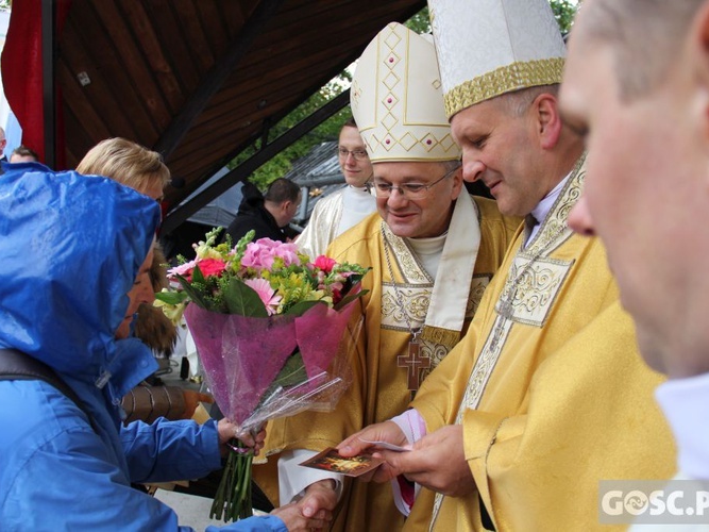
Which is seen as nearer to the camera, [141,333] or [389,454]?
[389,454]

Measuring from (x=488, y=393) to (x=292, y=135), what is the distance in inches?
232

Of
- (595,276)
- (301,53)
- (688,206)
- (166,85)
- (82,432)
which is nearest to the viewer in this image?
(688,206)

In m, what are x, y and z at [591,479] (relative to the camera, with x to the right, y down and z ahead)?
(0.52, 0.47, 1.79)

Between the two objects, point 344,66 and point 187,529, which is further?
point 344,66

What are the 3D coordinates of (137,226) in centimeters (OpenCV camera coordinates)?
(-52, -10, 193)

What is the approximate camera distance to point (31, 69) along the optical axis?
14.5 ft

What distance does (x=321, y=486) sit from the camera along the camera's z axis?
2.62 metres

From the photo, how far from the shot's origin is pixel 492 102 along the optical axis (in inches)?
98.8

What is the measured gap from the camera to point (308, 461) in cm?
233

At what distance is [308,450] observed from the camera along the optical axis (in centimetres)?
279

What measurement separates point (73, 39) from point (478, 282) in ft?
11.0

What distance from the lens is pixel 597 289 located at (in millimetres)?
2147

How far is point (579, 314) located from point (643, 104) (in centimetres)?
160

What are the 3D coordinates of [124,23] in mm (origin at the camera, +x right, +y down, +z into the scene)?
(-1491, -1571, 5244)

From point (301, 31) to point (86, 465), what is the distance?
5.47 metres

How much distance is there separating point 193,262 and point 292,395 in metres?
0.53

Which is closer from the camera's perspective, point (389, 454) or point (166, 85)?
point (389, 454)

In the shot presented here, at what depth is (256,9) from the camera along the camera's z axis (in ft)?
18.6

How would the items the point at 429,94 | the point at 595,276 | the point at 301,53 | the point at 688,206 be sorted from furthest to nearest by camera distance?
the point at 301,53
the point at 429,94
the point at 595,276
the point at 688,206

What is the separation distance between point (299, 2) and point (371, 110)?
3.14m

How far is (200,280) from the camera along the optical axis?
8.29 feet

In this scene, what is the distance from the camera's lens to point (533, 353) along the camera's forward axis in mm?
2217
